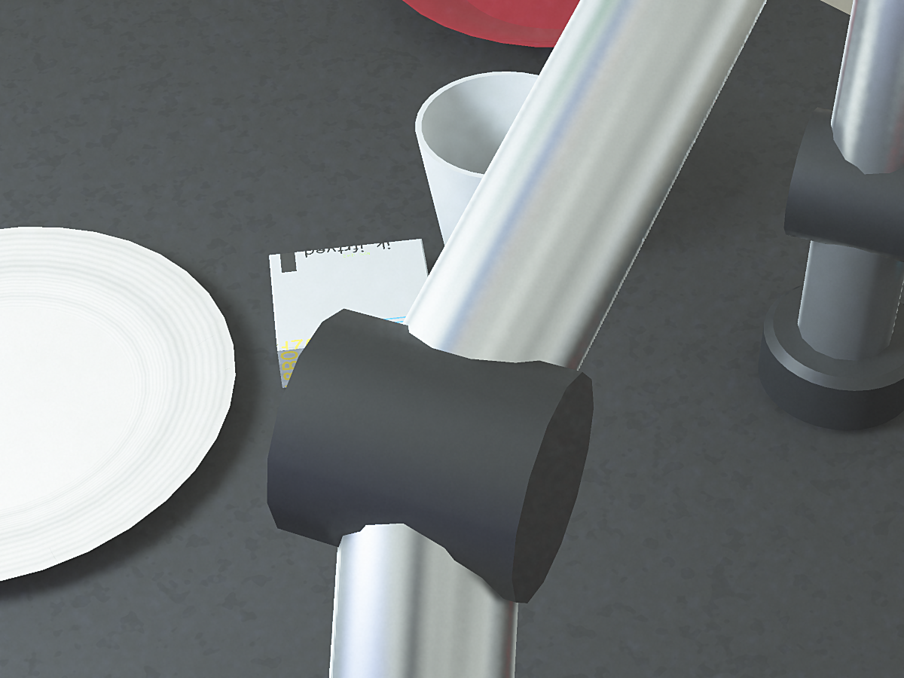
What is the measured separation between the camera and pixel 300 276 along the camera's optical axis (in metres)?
0.860

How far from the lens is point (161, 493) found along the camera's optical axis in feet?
2.542

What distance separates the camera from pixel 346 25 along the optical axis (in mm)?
1068

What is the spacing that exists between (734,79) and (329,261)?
299 mm

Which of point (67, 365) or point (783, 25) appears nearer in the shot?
point (67, 365)

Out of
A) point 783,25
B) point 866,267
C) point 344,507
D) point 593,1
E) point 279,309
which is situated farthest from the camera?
point 783,25

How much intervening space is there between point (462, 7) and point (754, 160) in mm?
223

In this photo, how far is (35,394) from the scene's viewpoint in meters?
0.837

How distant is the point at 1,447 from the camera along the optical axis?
31.99 inches

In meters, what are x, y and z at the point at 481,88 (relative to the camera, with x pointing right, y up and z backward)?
(0.015, 0.131, -0.886)

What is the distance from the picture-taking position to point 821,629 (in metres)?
0.729

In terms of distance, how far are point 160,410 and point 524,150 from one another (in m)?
0.432

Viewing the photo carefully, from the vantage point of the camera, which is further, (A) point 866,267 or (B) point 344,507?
(A) point 866,267

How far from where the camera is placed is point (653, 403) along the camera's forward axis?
0.828m

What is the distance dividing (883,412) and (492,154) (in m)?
0.250

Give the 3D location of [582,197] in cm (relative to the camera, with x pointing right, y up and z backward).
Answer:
(3.2, 3.5, -41.8)

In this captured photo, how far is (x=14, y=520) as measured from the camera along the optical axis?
774 millimetres

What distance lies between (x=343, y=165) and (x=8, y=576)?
330mm

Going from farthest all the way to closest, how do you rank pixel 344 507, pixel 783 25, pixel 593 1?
pixel 783 25, pixel 593 1, pixel 344 507

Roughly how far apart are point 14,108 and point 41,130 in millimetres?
30

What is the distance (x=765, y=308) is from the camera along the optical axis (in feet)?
2.866

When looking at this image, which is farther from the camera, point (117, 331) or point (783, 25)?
point (783, 25)

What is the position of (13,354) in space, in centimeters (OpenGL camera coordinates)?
(-22.2, -0.8, -85.8)
